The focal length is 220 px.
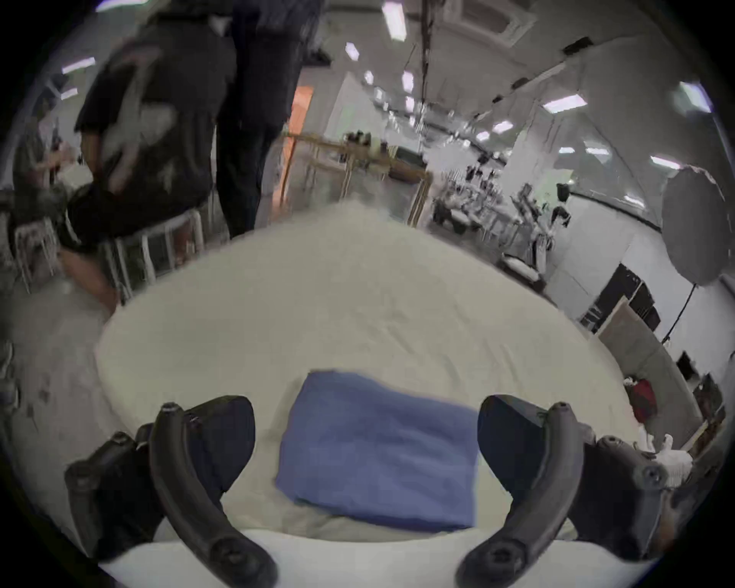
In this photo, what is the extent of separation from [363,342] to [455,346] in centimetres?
20.2

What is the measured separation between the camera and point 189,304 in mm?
273

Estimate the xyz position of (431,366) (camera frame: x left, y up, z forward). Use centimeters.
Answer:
(-10.9, -12.3, 35.1)

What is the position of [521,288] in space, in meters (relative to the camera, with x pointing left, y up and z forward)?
(-0.851, 0.038, 1.010)

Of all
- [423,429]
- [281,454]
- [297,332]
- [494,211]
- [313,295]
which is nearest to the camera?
[281,454]

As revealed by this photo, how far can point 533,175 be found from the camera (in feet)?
13.273

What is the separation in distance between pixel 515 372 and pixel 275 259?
0.597 metres

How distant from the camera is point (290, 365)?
10.59 inches

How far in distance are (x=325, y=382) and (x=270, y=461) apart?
12.0 centimetres

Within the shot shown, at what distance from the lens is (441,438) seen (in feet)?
0.793

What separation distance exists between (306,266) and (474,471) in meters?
0.484

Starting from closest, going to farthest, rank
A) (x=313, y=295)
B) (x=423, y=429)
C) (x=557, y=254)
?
(x=423, y=429)
(x=313, y=295)
(x=557, y=254)

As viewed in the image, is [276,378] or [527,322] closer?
[276,378]

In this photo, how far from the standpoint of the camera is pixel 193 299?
0.929ft

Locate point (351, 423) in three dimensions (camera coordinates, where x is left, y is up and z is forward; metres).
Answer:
(0.019, -0.152, 0.227)

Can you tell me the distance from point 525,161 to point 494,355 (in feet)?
20.767

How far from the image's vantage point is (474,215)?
439.6 centimetres

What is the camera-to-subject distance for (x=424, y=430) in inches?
9.69

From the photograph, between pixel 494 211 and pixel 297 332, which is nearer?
pixel 297 332

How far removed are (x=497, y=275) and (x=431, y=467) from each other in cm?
103.6

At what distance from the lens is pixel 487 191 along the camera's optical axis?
322.8 centimetres

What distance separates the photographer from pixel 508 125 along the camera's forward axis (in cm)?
429.1

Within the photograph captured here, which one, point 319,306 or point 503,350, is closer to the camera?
point 319,306
